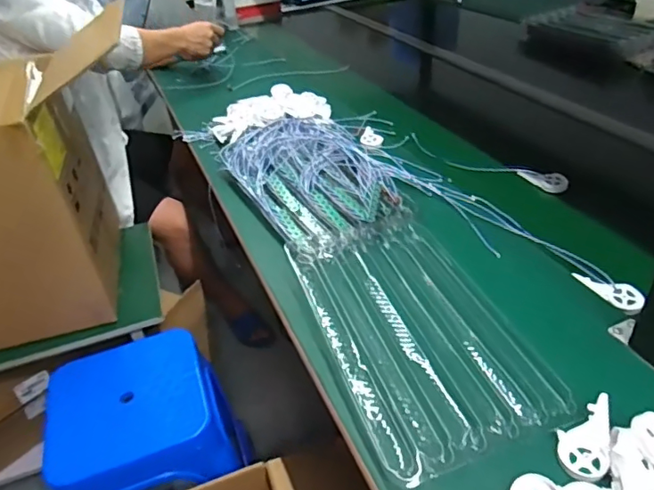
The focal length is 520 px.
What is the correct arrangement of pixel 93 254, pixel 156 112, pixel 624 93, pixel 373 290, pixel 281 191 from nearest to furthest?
pixel 373 290
pixel 281 191
pixel 93 254
pixel 624 93
pixel 156 112

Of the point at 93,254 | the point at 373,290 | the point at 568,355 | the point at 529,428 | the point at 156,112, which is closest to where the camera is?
the point at 529,428

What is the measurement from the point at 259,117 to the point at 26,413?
876 millimetres

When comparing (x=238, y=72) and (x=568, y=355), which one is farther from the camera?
(x=238, y=72)

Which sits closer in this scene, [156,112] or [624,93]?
[624,93]

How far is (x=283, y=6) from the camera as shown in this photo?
217.3 cm

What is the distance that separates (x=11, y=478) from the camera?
123.4cm

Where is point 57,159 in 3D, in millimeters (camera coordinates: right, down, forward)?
(-481, -153, 934)

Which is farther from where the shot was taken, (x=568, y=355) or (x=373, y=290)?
(x=373, y=290)

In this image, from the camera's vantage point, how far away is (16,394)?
3.886 ft

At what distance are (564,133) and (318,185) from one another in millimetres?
1468

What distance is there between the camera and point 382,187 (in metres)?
0.90

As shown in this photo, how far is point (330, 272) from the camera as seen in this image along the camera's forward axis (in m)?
0.73

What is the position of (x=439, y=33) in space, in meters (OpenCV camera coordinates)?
(0.498, -0.935, 2.311)

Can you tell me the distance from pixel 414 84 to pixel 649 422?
7.188 ft

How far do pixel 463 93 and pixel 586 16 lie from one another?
34.92 inches

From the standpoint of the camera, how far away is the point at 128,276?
1182 mm

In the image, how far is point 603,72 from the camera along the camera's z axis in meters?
1.39

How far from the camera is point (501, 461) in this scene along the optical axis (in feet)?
1.64

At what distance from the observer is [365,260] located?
750 millimetres

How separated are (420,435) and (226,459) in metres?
0.60

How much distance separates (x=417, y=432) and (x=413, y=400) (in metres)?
0.04

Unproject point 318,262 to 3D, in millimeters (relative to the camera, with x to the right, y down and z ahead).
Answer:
(-12, 25, 751)
